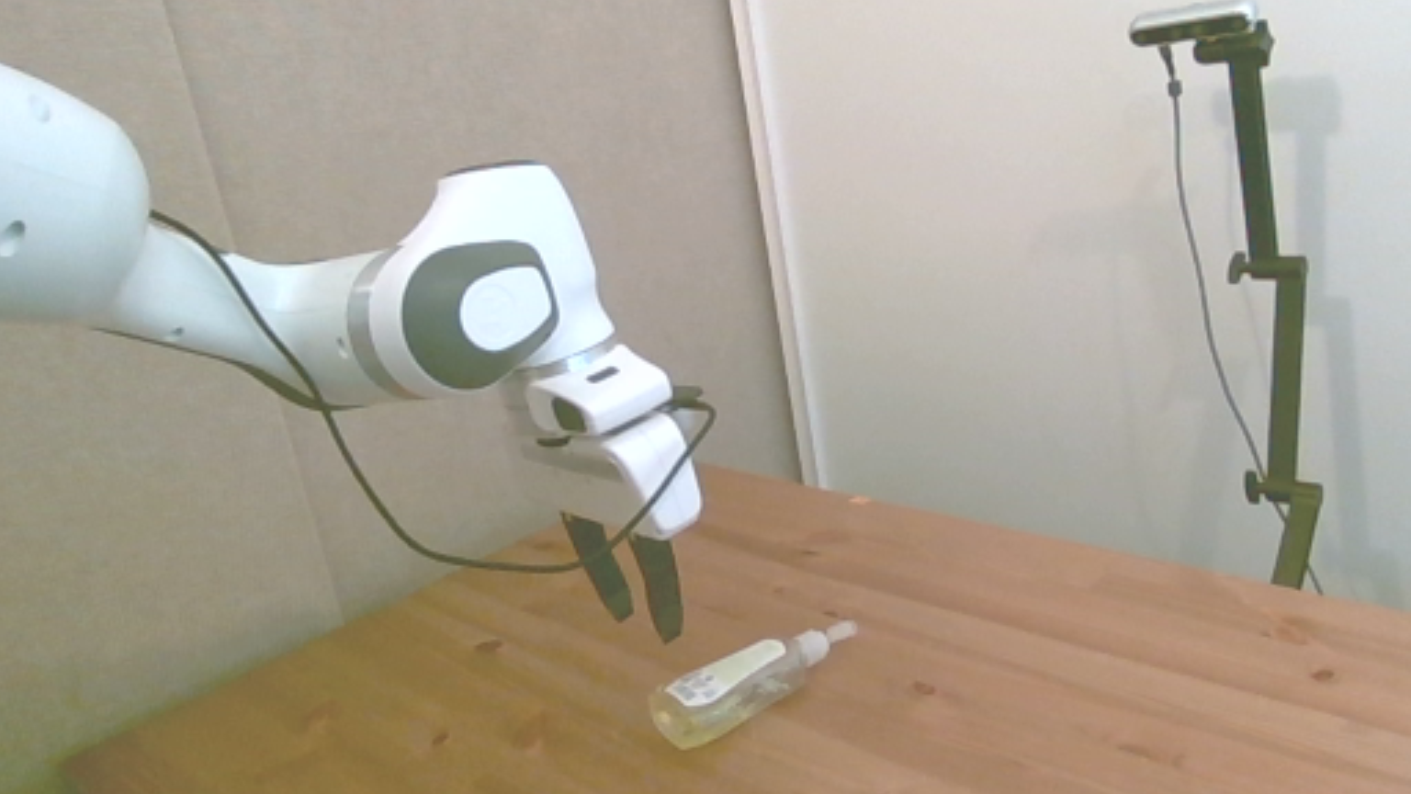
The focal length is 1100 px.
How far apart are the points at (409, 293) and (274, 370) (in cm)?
12.3
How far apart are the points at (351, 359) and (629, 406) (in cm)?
16.5
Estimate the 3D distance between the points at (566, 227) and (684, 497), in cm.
19.2
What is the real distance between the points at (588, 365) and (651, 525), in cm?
11.3
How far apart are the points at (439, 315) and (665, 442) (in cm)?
16.4
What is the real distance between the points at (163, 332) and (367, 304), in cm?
10.5
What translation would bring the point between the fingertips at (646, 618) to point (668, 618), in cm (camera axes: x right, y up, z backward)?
2.2, 0.8, 3.3
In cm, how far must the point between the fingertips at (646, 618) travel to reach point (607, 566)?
4.9
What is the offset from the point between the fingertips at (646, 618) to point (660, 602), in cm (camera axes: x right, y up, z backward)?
1.7, 2.2, 4.2
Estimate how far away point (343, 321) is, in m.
0.64
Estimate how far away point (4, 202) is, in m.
0.43
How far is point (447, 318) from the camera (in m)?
0.62
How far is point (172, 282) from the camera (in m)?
0.60
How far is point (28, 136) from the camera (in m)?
0.44
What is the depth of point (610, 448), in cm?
69.6
